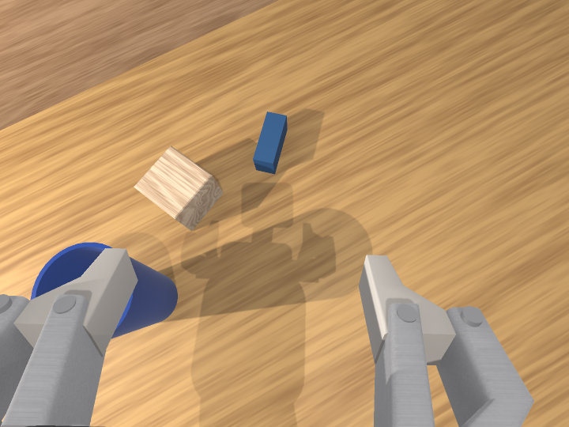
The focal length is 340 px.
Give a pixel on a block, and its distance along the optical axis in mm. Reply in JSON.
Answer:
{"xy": [180, 187], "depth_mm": 302}

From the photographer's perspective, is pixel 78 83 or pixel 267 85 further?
pixel 78 83

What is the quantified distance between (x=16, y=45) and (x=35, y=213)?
38.8cm

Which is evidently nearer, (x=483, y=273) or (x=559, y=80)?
(x=483, y=273)

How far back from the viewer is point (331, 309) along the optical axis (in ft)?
1.043

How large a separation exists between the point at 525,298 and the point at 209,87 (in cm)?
38.8

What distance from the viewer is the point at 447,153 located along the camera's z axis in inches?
13.98

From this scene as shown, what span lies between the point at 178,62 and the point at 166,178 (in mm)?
173

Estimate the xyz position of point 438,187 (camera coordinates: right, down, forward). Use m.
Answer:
(0.156, -0.026, 0.345)

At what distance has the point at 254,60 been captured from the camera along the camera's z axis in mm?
395

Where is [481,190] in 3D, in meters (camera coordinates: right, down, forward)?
(0.199, -0.024, 0.343)

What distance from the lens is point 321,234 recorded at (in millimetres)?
337

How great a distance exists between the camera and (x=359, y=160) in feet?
1.170

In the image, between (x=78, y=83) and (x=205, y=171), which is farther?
(x=78, y=83)

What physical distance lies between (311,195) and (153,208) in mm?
164

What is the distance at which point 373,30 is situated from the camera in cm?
40.0

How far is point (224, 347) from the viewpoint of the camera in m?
0.313

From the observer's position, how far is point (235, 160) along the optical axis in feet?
1.188
